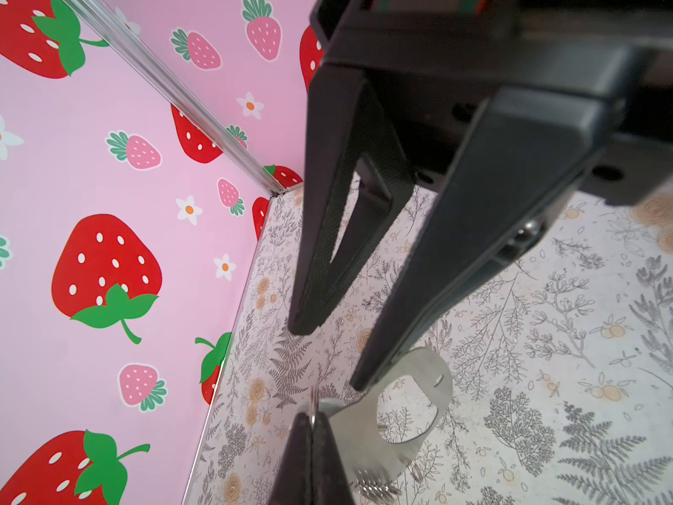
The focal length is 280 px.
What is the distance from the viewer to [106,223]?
48.1cm

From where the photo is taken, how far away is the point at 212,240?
657 millimetres

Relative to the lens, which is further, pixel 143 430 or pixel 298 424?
pixel 143 430

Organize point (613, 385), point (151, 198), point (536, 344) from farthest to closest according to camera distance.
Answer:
point (151, 198) > point (536, 344) > point (613, 385)

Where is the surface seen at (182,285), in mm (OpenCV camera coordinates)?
(-333, 68, 580)

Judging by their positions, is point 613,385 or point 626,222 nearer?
point 613,385

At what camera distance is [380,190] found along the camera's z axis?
0.111m

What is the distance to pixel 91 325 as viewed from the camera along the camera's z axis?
17.28 inches

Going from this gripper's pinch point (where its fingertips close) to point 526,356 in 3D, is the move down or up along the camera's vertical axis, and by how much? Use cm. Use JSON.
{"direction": "down", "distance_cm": 5.6}

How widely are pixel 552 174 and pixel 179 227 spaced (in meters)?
0.663

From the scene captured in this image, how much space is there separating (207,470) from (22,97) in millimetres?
664

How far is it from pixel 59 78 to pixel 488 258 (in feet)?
2.301

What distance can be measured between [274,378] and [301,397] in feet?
0.241

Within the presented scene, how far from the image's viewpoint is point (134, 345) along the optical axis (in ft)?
1.597

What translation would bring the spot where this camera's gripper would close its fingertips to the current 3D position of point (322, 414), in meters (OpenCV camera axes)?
(0.004, -0.006, -0.002)

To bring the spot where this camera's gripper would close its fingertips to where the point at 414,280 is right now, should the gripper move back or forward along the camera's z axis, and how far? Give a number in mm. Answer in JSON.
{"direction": "back", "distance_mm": 18}

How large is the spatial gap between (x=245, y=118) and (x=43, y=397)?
620mm

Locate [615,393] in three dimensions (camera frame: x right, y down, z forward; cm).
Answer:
(26.3, 12.5, 28.6)

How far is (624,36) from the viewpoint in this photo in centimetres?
5.8

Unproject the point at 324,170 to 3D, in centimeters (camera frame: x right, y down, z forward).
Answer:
(-0.4, -2.3, 8.5)

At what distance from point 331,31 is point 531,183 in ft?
0.258

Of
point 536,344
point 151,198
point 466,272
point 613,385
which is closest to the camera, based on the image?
point 466,272

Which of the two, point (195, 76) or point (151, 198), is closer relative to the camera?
point (151, 198)

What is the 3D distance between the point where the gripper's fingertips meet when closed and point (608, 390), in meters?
0.341

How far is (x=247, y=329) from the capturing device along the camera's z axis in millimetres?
607

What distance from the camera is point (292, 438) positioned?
77mm

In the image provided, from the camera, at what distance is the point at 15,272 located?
14.77 inches
